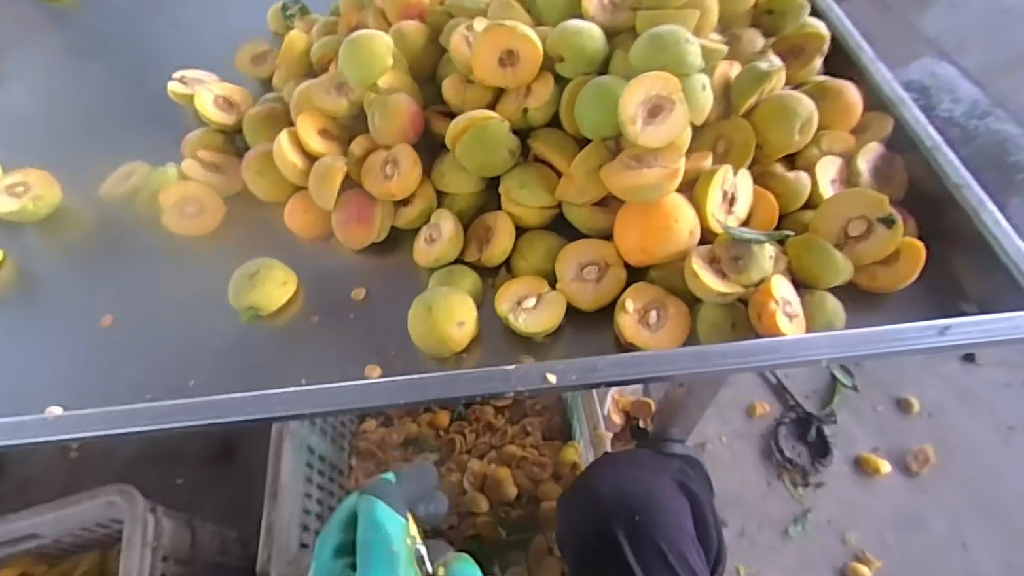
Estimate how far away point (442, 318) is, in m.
0.456
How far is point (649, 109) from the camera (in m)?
0.434
